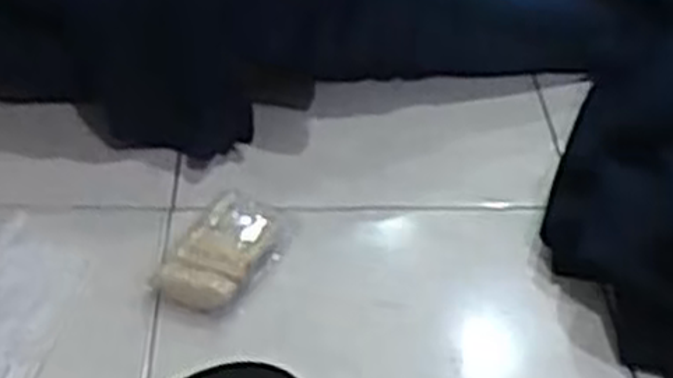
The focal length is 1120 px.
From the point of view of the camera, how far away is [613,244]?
3.176 ft

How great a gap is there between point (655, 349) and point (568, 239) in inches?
5.34

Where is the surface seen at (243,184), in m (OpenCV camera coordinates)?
(-0.089, -0.004, 1.076)

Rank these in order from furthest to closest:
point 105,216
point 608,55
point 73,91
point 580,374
point 608,55 > point 73,91 > point 105,216 > point 580,374

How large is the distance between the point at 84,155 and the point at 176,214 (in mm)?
145

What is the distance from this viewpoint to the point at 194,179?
111.2cm

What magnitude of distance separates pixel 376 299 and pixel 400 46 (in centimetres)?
37.6

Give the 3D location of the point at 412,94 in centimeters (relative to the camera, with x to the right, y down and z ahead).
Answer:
(8.7, -10.8, 126.9)

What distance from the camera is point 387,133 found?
117.3 cm

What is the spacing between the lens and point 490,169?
3.684ft

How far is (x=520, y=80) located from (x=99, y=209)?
0.491 m

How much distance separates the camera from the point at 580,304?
966mm

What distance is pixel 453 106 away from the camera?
48.26 inches

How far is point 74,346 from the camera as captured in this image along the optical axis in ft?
3.094

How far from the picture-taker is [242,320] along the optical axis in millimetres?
926

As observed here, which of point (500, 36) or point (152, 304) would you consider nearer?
point (152, 304)

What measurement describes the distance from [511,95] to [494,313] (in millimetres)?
342

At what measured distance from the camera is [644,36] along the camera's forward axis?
4.235 ft

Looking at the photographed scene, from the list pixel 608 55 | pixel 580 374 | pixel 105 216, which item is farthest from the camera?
pixel 608 55

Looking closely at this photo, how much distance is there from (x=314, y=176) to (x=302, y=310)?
20.7 centimetres

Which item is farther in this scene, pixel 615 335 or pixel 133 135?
pixel 133 135

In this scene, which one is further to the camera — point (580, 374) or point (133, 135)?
point (133, 135)

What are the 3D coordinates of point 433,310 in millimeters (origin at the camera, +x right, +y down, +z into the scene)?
(84, 105, 968)
